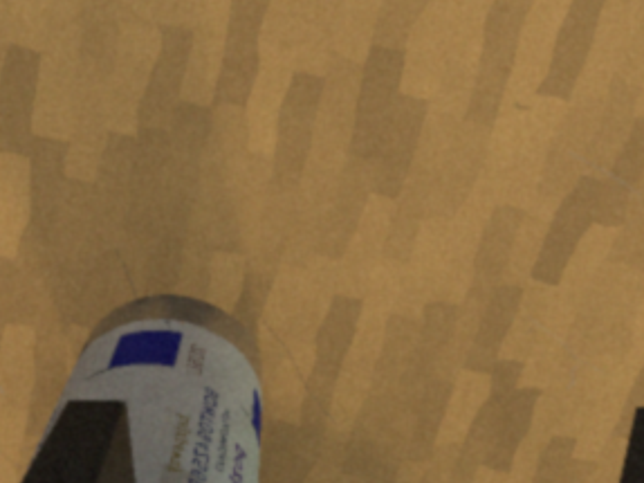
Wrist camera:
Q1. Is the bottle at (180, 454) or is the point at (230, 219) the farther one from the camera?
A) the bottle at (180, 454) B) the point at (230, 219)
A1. B

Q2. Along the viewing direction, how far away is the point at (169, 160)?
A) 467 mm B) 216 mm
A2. B

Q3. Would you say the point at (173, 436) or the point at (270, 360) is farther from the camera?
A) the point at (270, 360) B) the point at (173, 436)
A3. A

